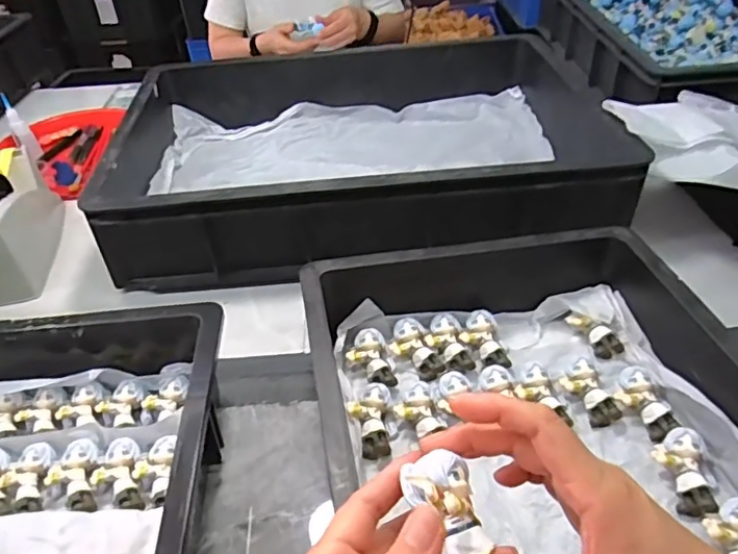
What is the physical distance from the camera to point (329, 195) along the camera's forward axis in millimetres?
581

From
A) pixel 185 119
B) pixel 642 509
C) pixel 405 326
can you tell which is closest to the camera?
pixel 642 509

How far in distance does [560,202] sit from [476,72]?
37.5cm

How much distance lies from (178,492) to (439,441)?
167 millimetres

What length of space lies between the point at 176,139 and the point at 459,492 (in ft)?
2.490

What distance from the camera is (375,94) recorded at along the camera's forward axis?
891mm

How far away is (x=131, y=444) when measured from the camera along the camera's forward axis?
1.474 ft

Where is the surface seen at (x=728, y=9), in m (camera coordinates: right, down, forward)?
(0.615, -0.459, 1.027)

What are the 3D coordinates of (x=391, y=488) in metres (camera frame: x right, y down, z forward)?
(0.011, 0.102, 0.280)

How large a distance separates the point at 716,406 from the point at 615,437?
0.078 m

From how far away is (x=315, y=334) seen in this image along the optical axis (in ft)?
1.472

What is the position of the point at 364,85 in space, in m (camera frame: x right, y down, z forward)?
(-0.007, -0.289, 0.881)

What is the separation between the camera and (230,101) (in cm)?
89.4

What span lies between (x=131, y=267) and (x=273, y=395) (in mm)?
240

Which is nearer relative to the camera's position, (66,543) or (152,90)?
(66,543)

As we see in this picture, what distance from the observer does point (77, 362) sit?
0.509 meters

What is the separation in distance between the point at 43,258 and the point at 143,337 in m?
0.216

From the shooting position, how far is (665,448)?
1.491ft

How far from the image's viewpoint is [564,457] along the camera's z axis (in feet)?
0.870

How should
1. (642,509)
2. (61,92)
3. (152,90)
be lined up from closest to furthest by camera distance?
(642,509)
(152,90)
(61,92)

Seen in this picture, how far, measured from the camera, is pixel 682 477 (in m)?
0.435

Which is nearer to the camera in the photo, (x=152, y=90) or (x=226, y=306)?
(x=226, y=306)
